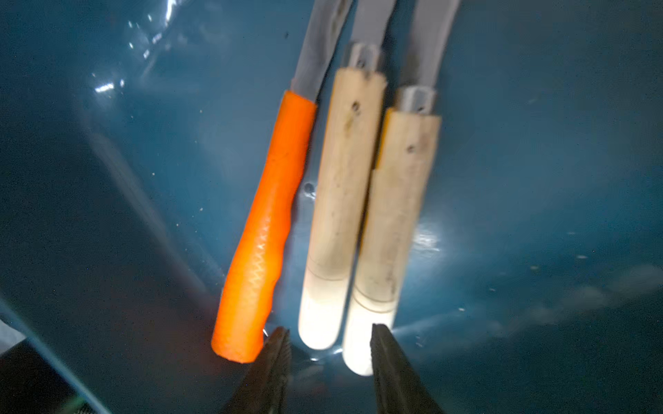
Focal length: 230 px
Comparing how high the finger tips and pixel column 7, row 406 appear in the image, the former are higher.
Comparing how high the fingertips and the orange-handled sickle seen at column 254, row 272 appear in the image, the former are lower.
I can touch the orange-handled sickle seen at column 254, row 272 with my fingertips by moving 4.0 cm left, 0.5 cm up and 3.0 cm forward.
